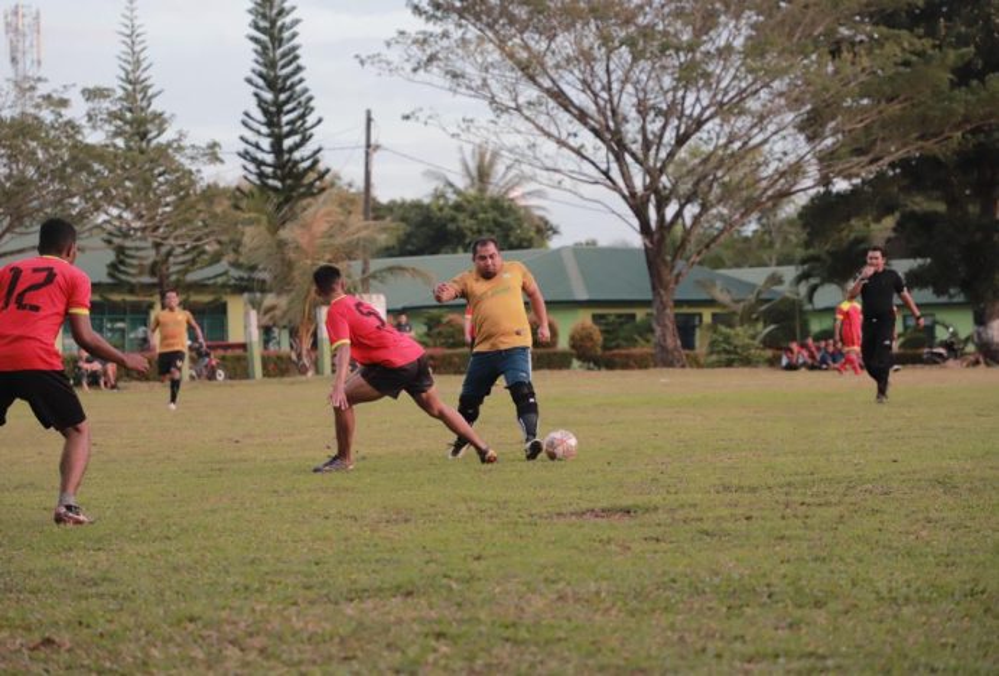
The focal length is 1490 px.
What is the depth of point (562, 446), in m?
12.03
